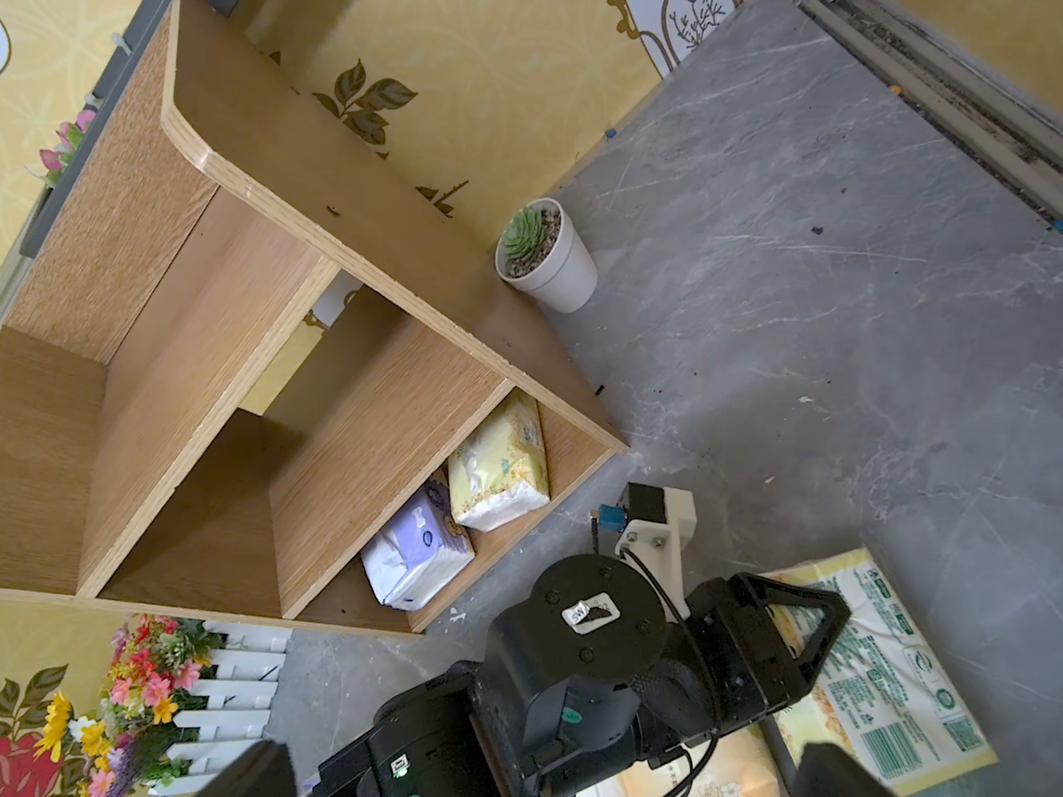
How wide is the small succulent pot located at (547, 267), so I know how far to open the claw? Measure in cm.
7.8 cm
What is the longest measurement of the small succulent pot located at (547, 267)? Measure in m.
0.111 m
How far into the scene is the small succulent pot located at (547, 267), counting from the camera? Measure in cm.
55.7 cm
